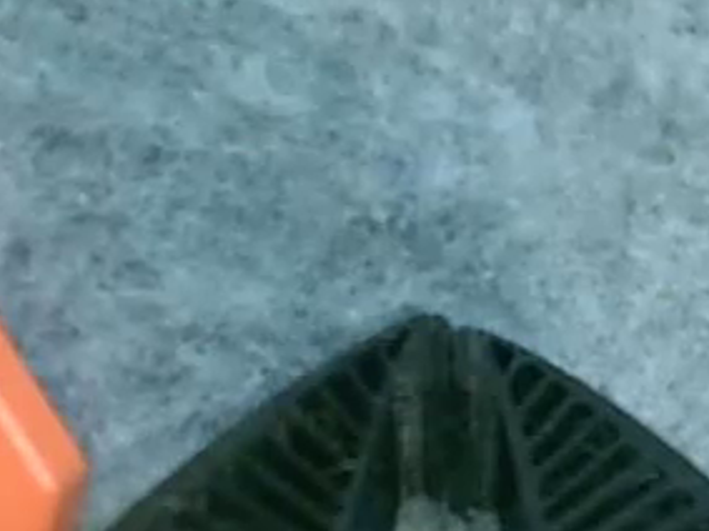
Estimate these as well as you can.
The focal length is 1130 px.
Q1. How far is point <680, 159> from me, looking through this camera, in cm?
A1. roughly 13.5 cm

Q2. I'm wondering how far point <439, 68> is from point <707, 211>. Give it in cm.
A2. roughly 3.8 cm

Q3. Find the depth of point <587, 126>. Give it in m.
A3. roughly 0.136 m

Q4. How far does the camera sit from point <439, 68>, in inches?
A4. roughly 5.4 in

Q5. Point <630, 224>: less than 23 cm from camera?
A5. yes

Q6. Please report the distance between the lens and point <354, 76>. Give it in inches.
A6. roughly 5.4 in

